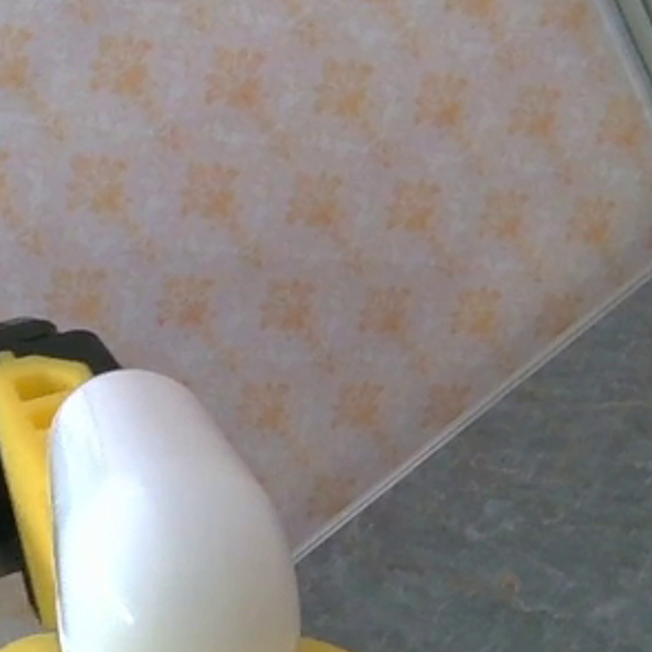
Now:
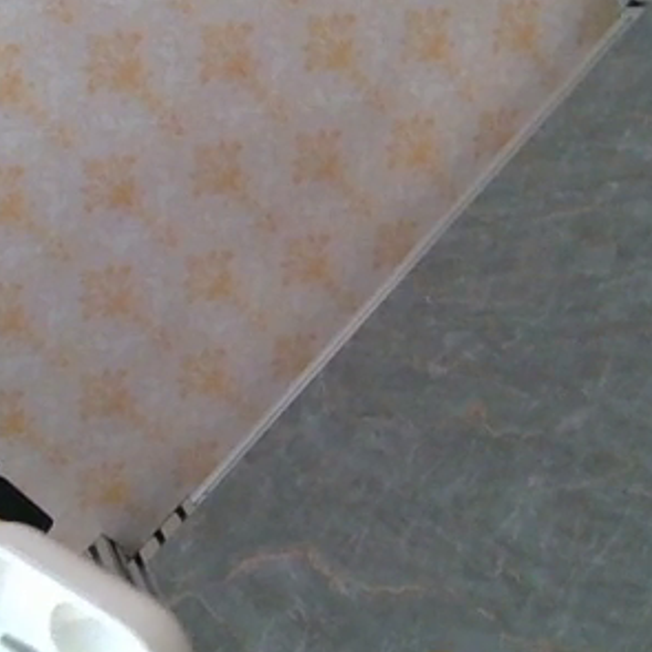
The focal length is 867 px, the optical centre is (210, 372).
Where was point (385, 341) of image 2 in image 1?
[425, 498]
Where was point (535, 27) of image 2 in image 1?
[609, 225]
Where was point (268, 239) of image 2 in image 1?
[324, 380]
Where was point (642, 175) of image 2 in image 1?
out of view
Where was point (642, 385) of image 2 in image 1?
out of view
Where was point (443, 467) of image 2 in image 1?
[468, 633]
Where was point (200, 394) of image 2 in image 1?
hidden
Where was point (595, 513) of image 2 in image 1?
out of view
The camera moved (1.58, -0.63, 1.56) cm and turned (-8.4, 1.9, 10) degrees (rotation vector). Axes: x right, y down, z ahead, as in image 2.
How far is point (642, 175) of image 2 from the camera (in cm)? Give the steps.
Match in image 1: out of view, so can't triangulate
Depth ≈ 60.7 cm
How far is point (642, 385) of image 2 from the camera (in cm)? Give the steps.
Match in image 1: out of view, so can't triangulate
Depth ≈ 50.7 cm
